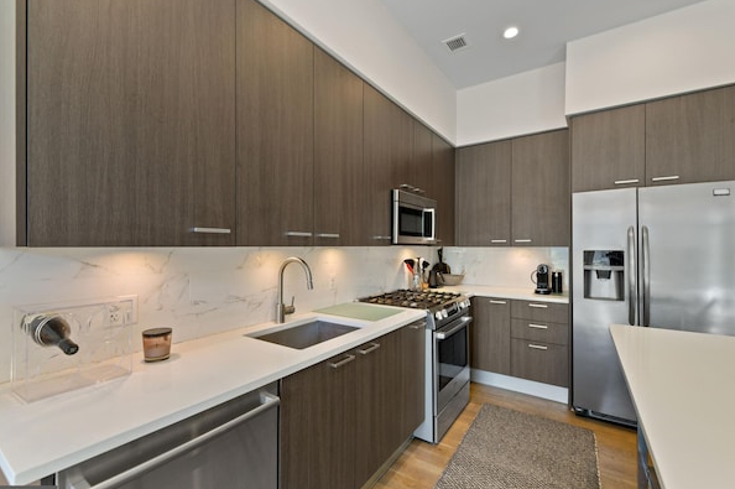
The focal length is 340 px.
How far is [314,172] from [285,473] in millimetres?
1419

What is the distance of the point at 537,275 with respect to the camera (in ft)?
10.9

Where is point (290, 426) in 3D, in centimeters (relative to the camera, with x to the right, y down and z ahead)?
(-31, 73, 133)

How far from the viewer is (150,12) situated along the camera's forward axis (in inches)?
46.1

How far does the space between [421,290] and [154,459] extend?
265 centimetres

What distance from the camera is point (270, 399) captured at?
4.05 ft

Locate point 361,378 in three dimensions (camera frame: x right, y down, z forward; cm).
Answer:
(-3, 70, 174)

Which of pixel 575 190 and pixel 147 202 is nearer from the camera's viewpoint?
pixel 147 202

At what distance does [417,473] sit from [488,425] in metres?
0.85

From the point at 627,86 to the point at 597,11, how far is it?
62 centimetres

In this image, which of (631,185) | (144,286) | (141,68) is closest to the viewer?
(141,68)

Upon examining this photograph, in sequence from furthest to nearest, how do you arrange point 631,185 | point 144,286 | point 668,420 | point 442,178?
point 442,178, point 631,185, point 144,286, point 668,420

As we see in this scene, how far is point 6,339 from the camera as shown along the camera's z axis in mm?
1098

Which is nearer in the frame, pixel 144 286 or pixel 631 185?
pixel 144 286

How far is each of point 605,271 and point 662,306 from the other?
420 mm

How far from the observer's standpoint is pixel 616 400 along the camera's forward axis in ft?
8.57

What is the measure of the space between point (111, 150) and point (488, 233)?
131 inches

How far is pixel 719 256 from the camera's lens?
7.52 ft

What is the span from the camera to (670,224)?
2433 millimetres

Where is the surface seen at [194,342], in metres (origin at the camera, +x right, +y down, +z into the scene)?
(-0.83, 0.47, 1.60)

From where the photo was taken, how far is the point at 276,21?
1.65 m

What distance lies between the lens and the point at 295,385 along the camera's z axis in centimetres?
135

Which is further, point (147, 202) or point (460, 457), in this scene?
point (460, 457)
